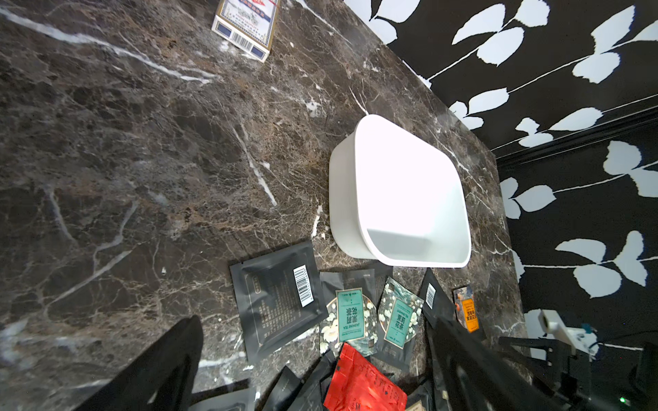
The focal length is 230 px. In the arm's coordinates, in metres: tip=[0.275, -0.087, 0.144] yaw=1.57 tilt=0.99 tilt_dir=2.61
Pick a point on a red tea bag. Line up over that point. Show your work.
Red tea bag: pixel (362, 390)
Where the gripper would land: (229, 308)
Offset right in the picture ≈ 0.131 m
Offset up in the picture ≈ -0.076 m
Picture right, in the arm's axes = (cos(yaw), sin(yaw)) = (cos(1.57), sin(1.57)) = (0.001, 1.000)
Picture up, in the arm's axes = (-sin(yaw), cos(yaw)) = (-1.000, 0.001)
Move = offset right × picture right + offset up × picture up = 0.131 × (0.001, 1.000) + (-0.076) × (-1.000, 0.001) = (0.076, 0.131) m
New position = tip + move = (0.275, -0.087) + (0.076, 0.131) = (0.351, 0.044) m
Distance to move = √(0.076² + 0.131²) = 0.151 m
Lined up to begin with (within 0.02 m)? 0.151 ≥ 0.02, so no
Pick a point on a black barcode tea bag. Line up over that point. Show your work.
Black barcode tea bag: pixel (279, 297)
Where the gripper would land: (229, 308)
Offset right in the picture ≈ 0.044 m
Offset up in the picture ≈ 0.007 m
Picture right, in the arm's axes = (cos(yaw), sin(yaw)) = (cos(1.57), sin(1.57)) = (0.001, 1.000)
Picture up, in the arm's axes = (-sin(yaw), cos(yaw)) = (-1.000, 0.001)
Move = offset right × picture right + offset up × picture up = 0.044 × (0.001, 1.000) + 0.007 × (-1.000, 0.001) = (-0.007, 0.044) m
New position = tip + move = (0.275, -0.087) + (-0.007, 0.044) = (0.268, -0.043) m
Distance to move = √((-0.007)² + 0.044²) = 0.045 m
Lined up to begin with (within 0.02 m)? 0.045 ≥ 0.02, so no
